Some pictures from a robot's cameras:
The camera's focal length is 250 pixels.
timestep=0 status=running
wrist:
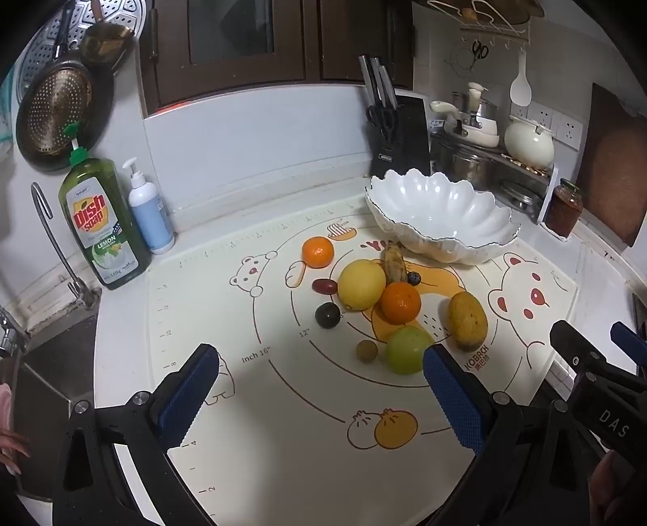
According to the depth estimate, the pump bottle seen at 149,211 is 0.342 meters from the camera.
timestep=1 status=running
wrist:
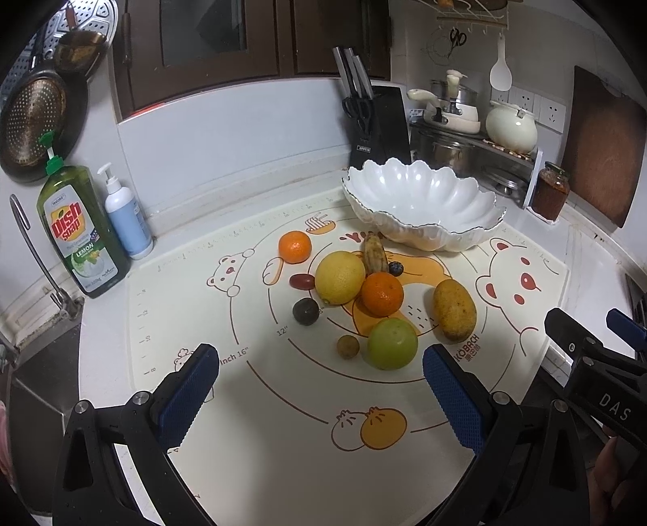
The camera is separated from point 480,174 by 0.618 meters.
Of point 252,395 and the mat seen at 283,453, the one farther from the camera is point 252,395.
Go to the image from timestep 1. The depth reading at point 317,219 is 0.428 meters.
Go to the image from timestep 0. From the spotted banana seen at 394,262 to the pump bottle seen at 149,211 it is 0.404 meters.
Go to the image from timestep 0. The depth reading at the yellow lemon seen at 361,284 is 0.266 meters.
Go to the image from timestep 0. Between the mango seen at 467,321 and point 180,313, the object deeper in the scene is point 180,313.
